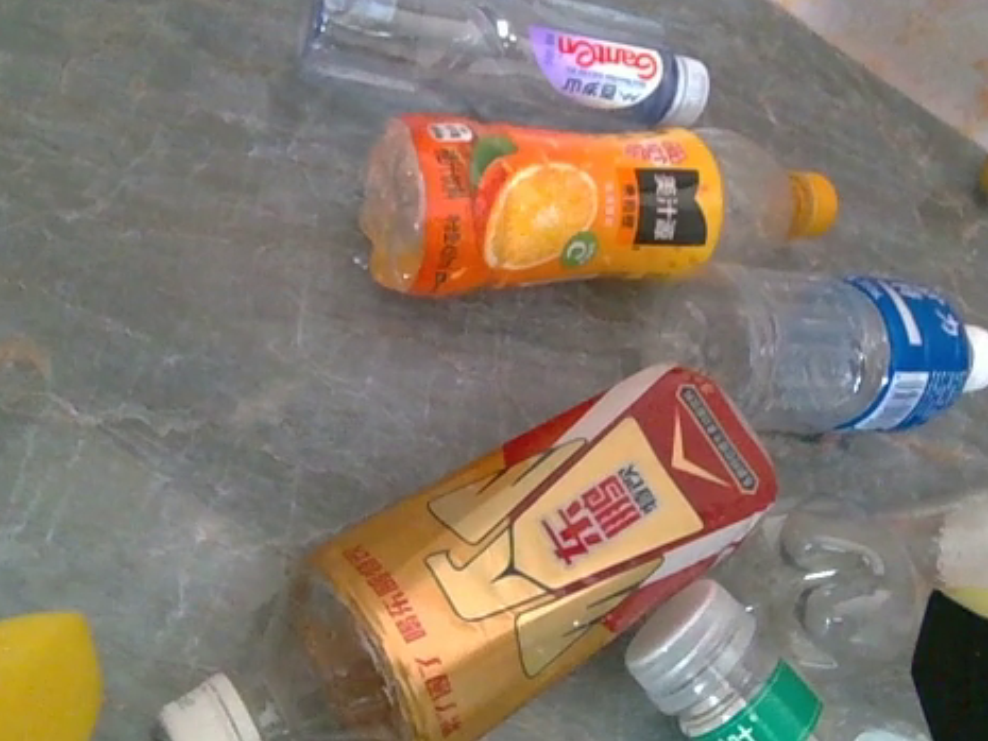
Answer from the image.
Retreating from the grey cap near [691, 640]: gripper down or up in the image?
up
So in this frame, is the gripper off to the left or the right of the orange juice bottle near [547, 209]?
left
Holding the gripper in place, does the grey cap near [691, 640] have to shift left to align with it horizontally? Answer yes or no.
yes
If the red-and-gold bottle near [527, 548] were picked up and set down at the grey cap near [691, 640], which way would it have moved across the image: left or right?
right
